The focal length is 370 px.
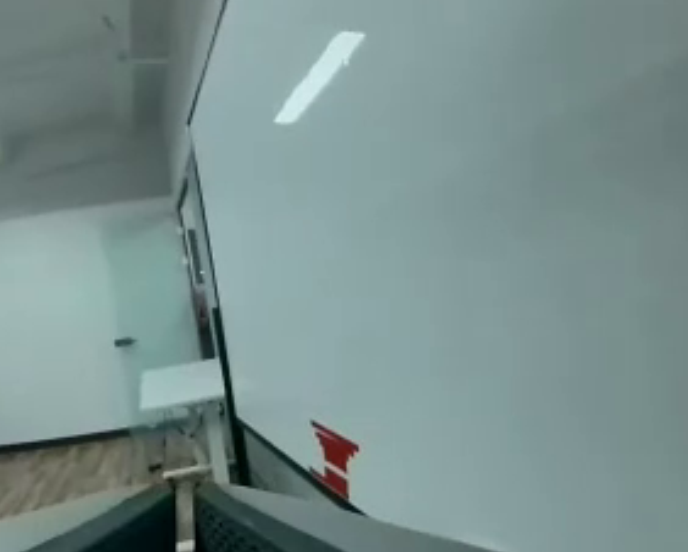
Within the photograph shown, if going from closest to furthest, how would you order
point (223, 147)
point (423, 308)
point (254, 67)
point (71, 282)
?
point (423, 308), point (254, 67), point (223, 147), point (71, 282)

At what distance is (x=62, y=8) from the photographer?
1673 mm

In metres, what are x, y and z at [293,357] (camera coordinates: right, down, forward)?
(-0.079, 0.136, 0.609)

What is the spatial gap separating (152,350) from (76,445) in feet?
4.16

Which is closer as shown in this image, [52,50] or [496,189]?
[496,189]

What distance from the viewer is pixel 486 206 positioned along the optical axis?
28.4cm

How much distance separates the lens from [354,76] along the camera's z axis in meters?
0.38

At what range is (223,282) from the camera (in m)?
0.93

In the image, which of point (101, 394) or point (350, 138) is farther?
point (101, 394)

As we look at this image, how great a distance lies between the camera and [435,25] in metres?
0.28

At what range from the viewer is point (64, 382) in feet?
9.06

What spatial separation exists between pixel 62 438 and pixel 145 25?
3.85 meters

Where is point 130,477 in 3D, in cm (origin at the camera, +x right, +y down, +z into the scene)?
(-149.9, 155.6, 221.0)

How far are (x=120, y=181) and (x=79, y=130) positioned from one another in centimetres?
73.2

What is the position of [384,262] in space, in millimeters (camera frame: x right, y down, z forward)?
(41, -14, 392)

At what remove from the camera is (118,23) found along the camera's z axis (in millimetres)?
2033

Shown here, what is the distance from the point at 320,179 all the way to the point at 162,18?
2776mm

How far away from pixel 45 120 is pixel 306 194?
372.1 centimetres

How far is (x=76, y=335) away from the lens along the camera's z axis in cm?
287.6

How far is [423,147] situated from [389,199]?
6.4cm

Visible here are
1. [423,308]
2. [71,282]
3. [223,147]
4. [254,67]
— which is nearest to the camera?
[423,308]

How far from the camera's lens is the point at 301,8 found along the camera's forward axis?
0.43 m

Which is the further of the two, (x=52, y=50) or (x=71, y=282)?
(x=71, y=282)
